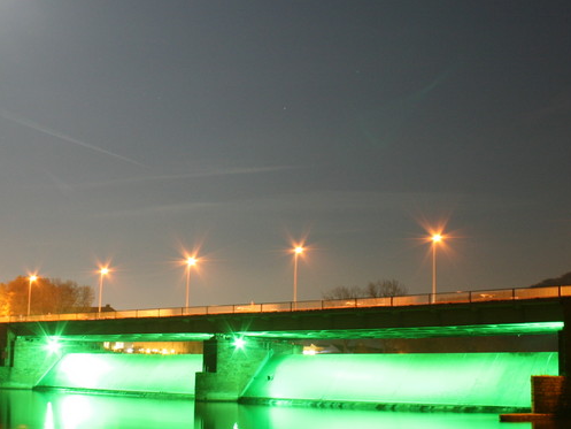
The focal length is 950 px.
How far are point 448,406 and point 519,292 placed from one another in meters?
12.9

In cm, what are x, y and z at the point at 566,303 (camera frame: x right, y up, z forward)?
(1836, -578, 6292)

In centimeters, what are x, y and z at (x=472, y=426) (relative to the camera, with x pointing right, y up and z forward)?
(1043, -1181, 5368)

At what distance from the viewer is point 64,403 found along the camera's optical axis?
79.1m

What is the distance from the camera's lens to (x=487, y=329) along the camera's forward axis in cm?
7424

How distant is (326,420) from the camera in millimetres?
59428

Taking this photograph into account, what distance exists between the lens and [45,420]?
5267 cm

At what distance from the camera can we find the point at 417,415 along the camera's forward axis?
67277mm

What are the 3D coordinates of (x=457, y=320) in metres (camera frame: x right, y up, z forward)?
(12.94, -7.96, 72.16)

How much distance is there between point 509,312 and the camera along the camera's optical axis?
67.8 metres

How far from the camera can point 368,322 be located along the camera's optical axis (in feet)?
256

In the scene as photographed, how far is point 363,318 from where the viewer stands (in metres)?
78.4

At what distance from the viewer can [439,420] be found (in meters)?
60.5
